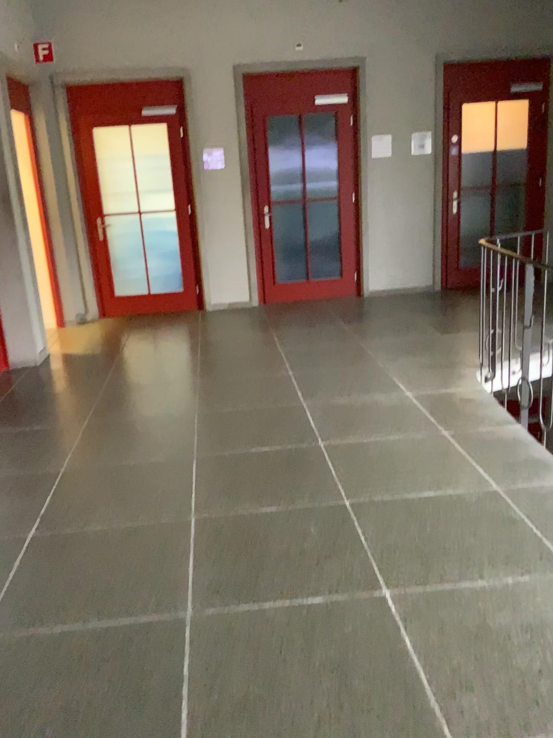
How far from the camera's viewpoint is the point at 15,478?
3456 millimetres

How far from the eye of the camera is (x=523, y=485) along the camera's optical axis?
3107 mm

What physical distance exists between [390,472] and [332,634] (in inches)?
48.7

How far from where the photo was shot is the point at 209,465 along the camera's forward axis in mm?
3460

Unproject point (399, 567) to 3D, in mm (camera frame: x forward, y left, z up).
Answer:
(2507, -456, -735)

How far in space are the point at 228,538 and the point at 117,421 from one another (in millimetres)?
1652

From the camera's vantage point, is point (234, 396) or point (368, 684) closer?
point (368, 684)

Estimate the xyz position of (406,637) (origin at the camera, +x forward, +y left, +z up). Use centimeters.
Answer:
(213, -41, -84)

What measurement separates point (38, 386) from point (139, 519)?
93.4 inches

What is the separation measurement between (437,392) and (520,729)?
2.74 metres

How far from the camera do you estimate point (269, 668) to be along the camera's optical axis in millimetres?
2022

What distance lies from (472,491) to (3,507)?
2174 millimetres

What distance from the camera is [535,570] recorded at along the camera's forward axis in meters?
2.46

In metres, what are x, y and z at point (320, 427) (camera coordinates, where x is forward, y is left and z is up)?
(3.88, -0.25, -0.34)

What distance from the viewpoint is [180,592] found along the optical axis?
242 centimetres

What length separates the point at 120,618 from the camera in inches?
90.5

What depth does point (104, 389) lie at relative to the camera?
4799 mm

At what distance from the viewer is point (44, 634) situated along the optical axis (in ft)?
7.32

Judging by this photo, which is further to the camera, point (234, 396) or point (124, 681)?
point (234, 396)

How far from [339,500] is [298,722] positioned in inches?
50.6
